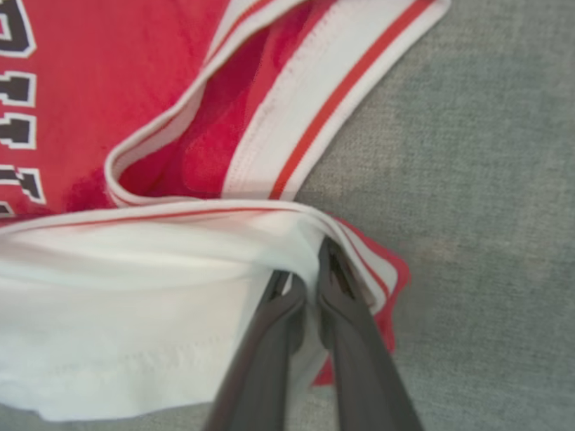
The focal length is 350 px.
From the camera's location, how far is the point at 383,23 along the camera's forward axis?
91mm

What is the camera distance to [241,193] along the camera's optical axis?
112 mm

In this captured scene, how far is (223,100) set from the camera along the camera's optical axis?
0.11 meters

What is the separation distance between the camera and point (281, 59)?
98 mm

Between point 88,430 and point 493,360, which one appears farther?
point 88,430

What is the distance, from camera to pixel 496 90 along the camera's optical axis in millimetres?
90

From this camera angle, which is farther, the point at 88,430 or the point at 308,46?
the point at 88,430

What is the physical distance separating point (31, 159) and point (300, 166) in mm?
106

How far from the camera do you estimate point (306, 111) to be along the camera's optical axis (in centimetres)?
10.0

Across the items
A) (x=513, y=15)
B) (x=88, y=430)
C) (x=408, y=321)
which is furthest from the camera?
(x=88, y=430)

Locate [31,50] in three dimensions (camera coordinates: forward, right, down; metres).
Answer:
(0.121, -0.091, -0.058)

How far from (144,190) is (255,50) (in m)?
0.06

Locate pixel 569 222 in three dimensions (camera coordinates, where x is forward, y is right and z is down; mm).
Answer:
(93, 79, 2)

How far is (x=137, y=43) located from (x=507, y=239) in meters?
0.13

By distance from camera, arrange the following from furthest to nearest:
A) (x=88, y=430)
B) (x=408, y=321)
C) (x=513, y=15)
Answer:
(x=88, y=430)
(x=408, y=321)
(x=513, y=15)

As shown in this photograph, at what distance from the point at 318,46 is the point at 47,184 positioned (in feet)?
0.37

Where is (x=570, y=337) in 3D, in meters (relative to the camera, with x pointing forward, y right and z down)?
(0.100, 0.086, 0.037)

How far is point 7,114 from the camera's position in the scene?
0.431ft

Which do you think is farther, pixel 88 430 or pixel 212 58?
pixel 88 430

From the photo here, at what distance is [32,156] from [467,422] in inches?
7.39

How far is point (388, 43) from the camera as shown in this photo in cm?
9.2

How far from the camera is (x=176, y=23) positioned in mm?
104

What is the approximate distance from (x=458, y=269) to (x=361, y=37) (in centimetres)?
7.3
